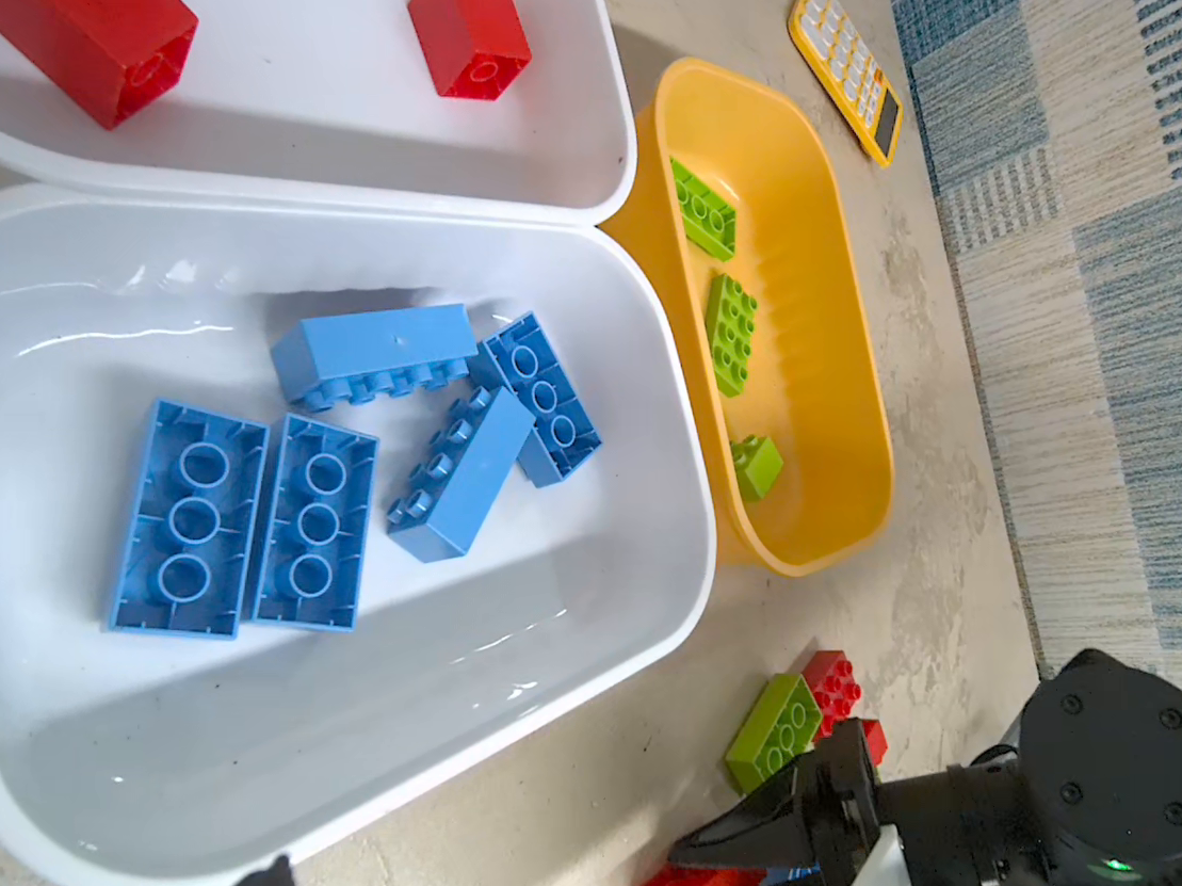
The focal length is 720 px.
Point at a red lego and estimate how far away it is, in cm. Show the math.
Location: (463, 6)
Edges: (419, 41), (515, 9)
Span in pixels = √((515 - 419)² + (41 - 9)²) = 101 px
Physical span ≈ 4.3 cm
Depth = focal length × physical span / span in pixels = 720 × 4.3 / 101 = 30.7 cm
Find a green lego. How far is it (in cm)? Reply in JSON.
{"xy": [782, 726], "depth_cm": 39.6}
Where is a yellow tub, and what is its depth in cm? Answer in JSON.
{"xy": [718, 122], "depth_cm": 40.3}
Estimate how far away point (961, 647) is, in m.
0.624
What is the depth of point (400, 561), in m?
0.276
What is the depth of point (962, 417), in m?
0.698
